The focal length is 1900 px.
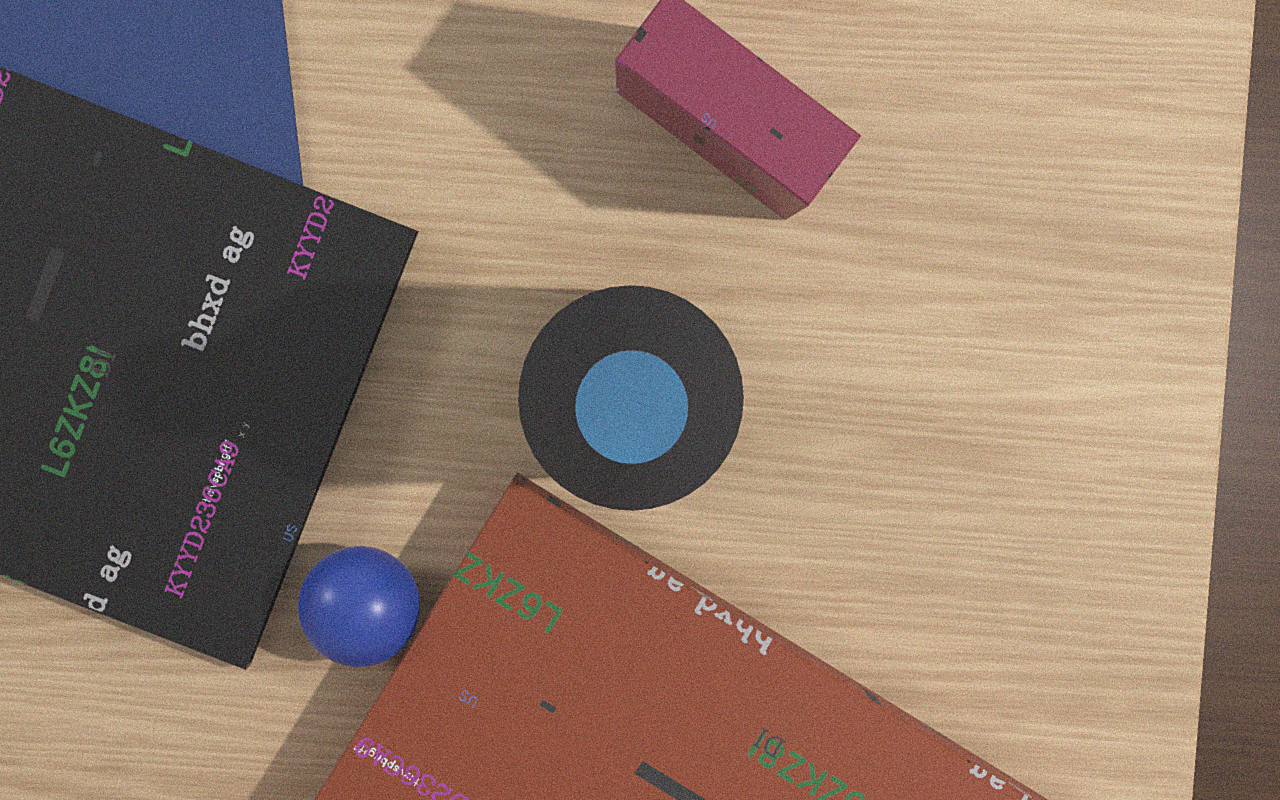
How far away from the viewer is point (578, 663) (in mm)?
668

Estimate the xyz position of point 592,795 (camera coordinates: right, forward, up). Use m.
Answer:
(-0.017, 0.670, -0.139)

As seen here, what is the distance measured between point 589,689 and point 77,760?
0.194m

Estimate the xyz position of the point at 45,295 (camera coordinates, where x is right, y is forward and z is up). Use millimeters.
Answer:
(-212, 677, 37)

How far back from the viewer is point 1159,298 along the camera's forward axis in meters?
0.694

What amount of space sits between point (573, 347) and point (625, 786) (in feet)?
0.650

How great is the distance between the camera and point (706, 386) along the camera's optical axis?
54.2 cm

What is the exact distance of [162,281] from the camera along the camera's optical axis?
2.223 ft

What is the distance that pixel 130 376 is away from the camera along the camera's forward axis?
0.679m

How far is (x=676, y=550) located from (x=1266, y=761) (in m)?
1.079

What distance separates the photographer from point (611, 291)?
0.559m

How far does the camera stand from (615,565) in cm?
66.6

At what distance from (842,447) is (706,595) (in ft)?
0.246

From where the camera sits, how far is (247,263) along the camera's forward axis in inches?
26.67
